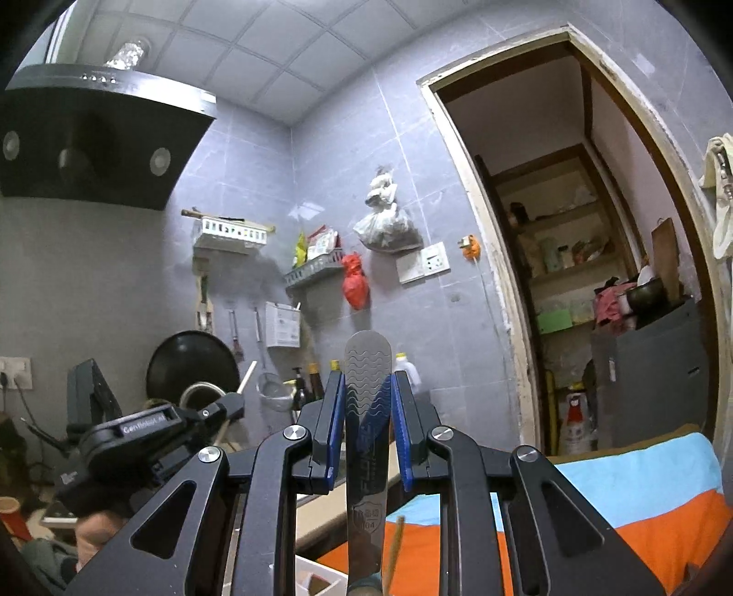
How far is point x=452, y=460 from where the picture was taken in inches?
2.6
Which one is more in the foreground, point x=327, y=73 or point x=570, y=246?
point x=327, y=73
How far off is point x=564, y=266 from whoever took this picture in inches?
62.2
